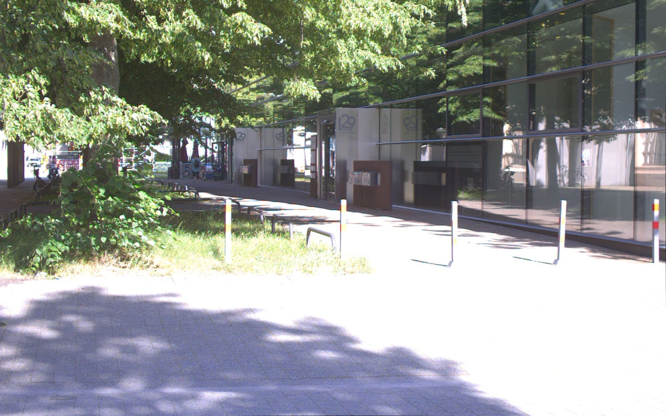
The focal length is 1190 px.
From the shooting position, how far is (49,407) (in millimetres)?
8009

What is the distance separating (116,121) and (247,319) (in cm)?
266

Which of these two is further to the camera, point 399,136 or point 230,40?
point 399,136

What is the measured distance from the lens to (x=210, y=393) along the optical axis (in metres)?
8.76

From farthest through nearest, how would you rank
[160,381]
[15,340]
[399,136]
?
[399,136]
[15,340]
[160,381]

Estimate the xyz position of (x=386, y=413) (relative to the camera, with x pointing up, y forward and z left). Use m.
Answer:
(-1.39, 7.92, -0.37)

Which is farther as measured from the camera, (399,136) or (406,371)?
(399,136)

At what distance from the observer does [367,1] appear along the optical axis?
671 inches

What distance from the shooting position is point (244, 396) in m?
8.49

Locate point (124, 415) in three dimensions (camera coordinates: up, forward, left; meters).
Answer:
(-1.36, 7.70, 1.34)

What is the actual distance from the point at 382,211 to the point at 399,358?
18.7 meters

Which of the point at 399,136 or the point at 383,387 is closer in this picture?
the point at 383,387

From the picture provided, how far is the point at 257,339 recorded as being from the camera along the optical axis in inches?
425

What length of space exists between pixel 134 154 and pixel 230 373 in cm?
433

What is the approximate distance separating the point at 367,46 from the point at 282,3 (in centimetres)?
134

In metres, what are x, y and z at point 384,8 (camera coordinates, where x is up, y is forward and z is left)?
(2.78, 16.98, -0.77)

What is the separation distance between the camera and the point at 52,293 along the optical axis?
13.2 m

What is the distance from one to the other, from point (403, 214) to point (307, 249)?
9.58 meters

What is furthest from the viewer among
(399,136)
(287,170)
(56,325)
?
(287,170)

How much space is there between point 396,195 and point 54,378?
2052 cm

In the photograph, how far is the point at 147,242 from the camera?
48.1 feet

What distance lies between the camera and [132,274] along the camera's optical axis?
14.8m

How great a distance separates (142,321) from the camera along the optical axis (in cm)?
1155
